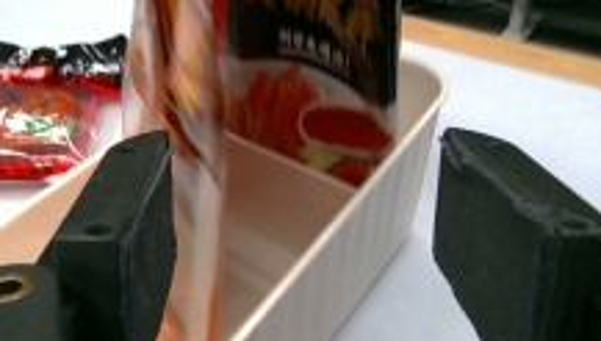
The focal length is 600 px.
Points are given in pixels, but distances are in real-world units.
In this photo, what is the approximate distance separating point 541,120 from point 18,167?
331 mm

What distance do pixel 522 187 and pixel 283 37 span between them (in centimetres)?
19.1

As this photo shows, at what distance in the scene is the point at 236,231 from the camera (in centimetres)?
31.5

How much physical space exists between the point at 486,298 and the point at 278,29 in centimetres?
19.2

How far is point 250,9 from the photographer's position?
0.264 metres

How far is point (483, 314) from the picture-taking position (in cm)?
9.0

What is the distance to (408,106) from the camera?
29.4cm

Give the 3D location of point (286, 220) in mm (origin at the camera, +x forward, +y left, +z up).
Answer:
(291, 7, -24)

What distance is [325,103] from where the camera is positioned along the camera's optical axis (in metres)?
0.254

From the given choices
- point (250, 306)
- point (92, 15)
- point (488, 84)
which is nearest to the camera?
point (250, 306)

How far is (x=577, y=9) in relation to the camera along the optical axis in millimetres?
1916

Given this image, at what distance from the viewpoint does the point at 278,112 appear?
0.907 feet

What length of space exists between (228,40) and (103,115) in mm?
159

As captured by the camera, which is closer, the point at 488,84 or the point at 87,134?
the point at 87,134

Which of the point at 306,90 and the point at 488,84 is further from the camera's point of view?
the point at 488,84

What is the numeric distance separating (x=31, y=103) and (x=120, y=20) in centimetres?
16.7

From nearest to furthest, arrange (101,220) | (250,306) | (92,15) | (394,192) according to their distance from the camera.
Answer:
(101,220) < (394,192) < (250,306) < (92,15)

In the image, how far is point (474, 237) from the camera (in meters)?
0.091

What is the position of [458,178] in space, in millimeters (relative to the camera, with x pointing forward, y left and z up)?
(95, -24, -1)

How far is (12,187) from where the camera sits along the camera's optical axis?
0.354 m

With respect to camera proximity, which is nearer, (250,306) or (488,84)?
(250,306)

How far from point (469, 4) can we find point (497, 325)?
203.1 centimetres

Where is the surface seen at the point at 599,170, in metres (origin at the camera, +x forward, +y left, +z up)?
(0.365, -0.173, 0.001)
